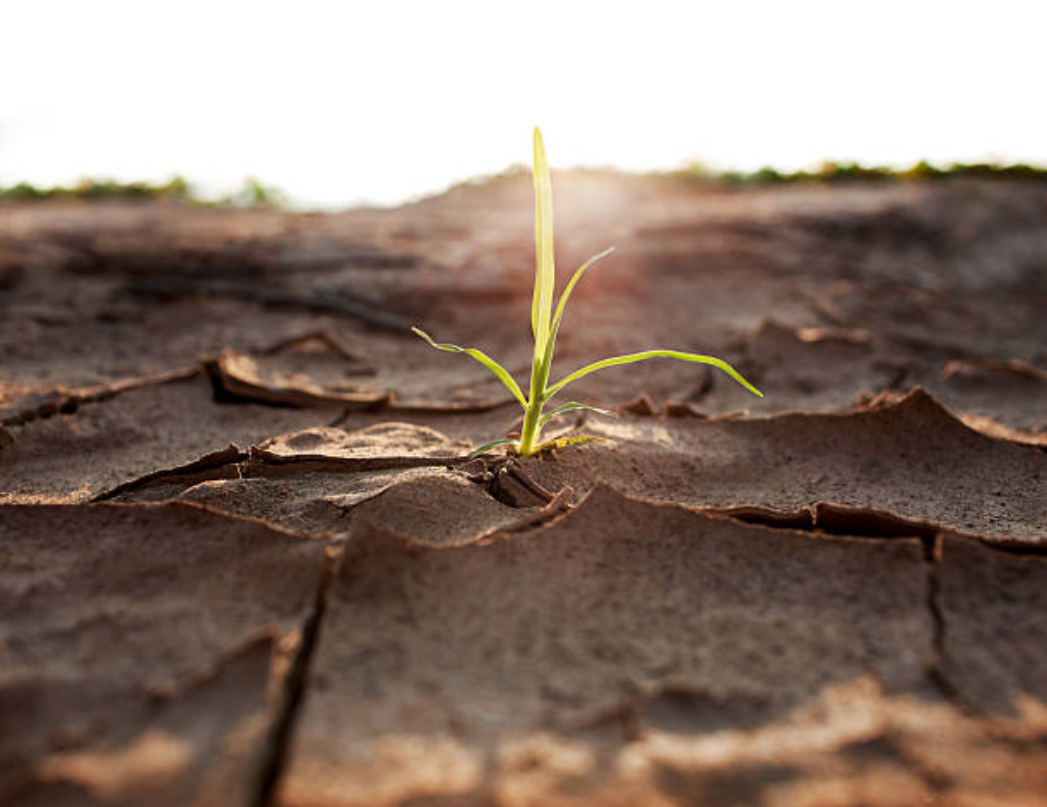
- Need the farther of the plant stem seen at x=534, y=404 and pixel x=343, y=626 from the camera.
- The plant stem seen at x=534, y=404.
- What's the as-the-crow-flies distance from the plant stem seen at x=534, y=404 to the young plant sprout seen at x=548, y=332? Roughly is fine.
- 18 mm.
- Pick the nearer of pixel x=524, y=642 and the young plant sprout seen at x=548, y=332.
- Pixel x=524, y=642.
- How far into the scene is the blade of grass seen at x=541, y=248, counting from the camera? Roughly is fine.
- 230 mm.
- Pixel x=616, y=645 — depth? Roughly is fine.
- 178 mm.
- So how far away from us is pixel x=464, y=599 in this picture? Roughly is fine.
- 186 mm.
